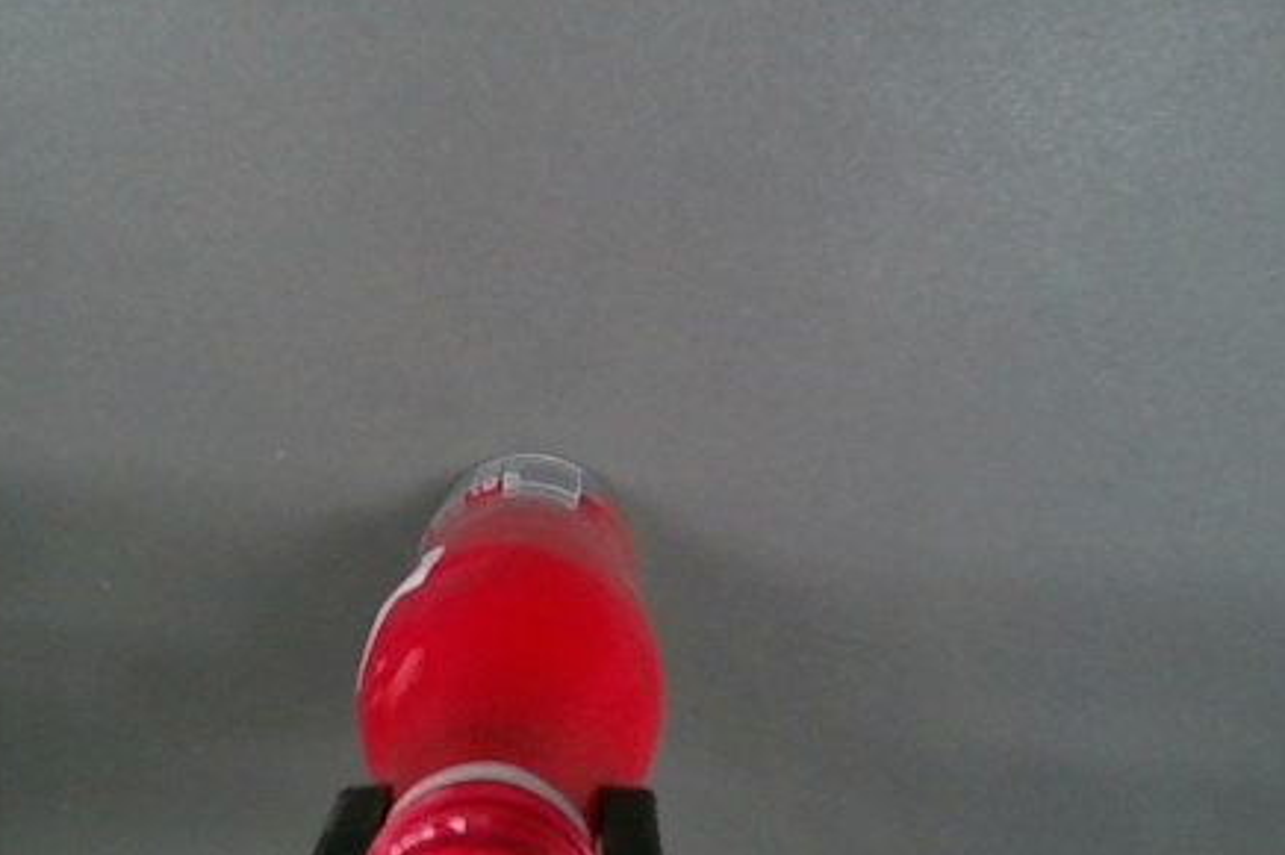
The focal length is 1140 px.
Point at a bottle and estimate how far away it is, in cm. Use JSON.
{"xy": [511, 682], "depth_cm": 16.4}
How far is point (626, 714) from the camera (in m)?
0.174
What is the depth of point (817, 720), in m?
0.298
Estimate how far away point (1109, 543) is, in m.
0.293
